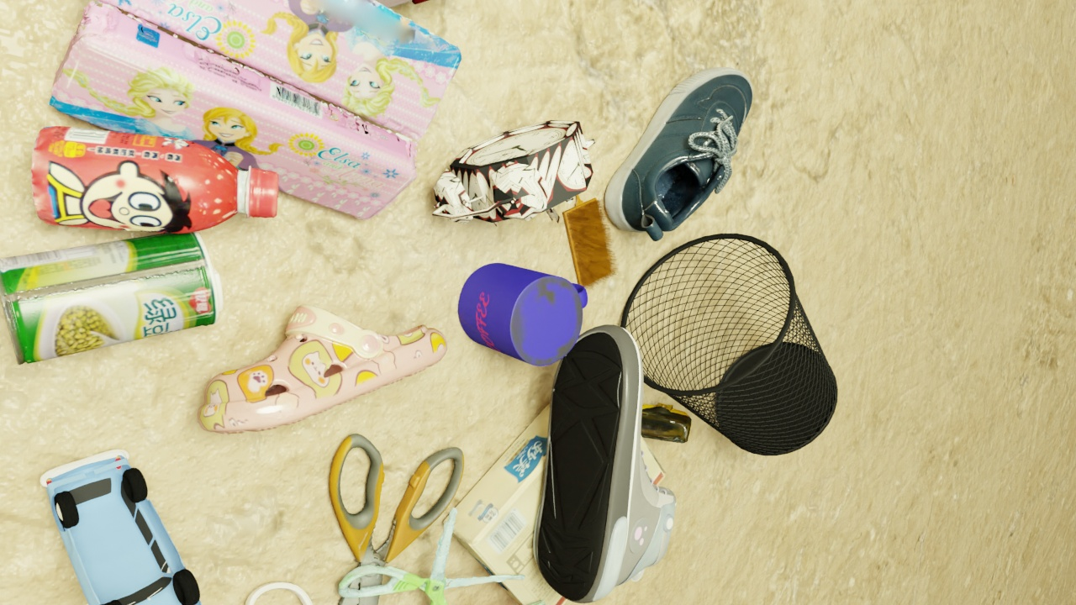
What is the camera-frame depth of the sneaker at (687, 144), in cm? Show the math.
Opposite edges: (740, 71), (633, 230)
Real size across the line of sight ≈ 19.6 cm
Apparent size = √((740 − 633)² + (230 − 71)²) = 192 px
Focal length ≈ 770 px
Distance from the camera = focal length × real size / apparent size = 770 × 19.6 / 192 = 78.6 cm
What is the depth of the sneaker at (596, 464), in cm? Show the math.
Opposite edges: (622, 327), (587, 602)
Real size across the line of sight ≈ 26.6 cm
Apparent size = √((622 − 587)² + (602 − 327)²) = 277 px
Distance from the camera = focal length × real size / apparent size = 770 × 26.6 / 277 = 73.9 cm
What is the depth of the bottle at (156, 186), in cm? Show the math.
Opposite edges: (31, 173), (277, 197)
Real size across the line of sight ≈ 15.9 cm
Apparent size = √((277 − 31)² + (197 − 173)²) = 247 px
Distance from the camera = focal length × real size / apparent size = 770 × 15.9 / 247 = 49.6 cm
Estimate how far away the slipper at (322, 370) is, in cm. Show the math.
Opposite edges: (201, 425), (437, 330)
Real size across the line of sight ≈ 19.6 cm
Apparent size = √((437 − 201)² + (425 − 330)²) = 254 px
Distance from the camera = focal length × real size / apparent size = 770 × 19.6 / 254 = 59.4 cm
